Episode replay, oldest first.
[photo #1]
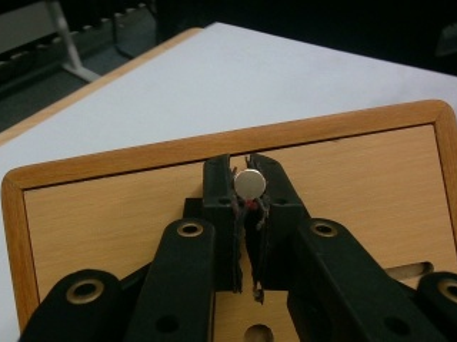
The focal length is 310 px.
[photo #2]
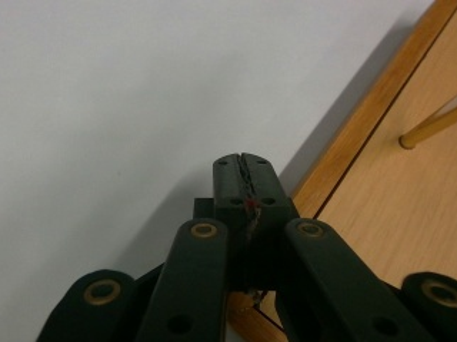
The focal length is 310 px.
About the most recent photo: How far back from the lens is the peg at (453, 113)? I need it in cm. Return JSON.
{"value_cm": 11.0}
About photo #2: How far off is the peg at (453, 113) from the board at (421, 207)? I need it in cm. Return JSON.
{"value_cm": 3.9}
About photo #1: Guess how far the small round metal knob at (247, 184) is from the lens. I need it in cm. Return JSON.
{"value_cm": 8.4}
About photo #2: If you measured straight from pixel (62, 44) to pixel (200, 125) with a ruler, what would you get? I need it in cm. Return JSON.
{"value_cm": 7.6}
